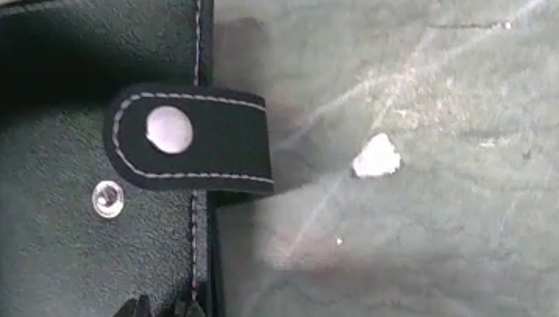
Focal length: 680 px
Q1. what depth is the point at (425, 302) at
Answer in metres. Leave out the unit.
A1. 0.143

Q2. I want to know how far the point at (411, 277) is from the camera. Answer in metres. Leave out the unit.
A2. 0.145

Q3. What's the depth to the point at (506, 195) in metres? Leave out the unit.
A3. 0.139

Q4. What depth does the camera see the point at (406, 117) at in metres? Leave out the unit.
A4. 0.148

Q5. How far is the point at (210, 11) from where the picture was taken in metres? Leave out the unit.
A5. 0.156

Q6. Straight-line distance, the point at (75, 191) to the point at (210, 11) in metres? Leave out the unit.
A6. 0.054

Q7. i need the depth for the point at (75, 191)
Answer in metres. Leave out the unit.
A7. 0.163

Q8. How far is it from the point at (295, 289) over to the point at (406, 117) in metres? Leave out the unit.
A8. 0.045

